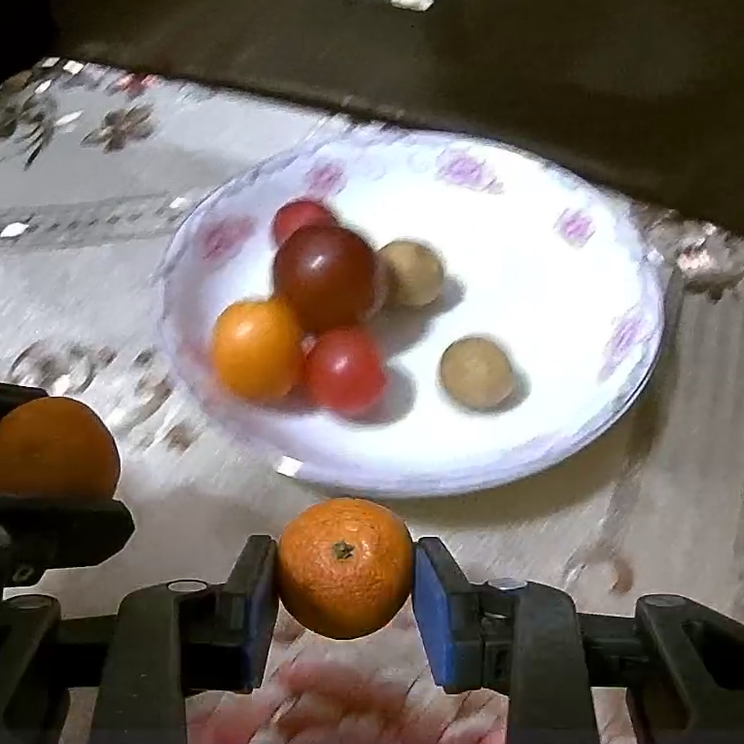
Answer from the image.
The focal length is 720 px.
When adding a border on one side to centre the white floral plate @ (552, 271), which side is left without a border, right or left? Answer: left
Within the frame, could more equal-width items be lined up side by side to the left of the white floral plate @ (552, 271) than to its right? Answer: yes
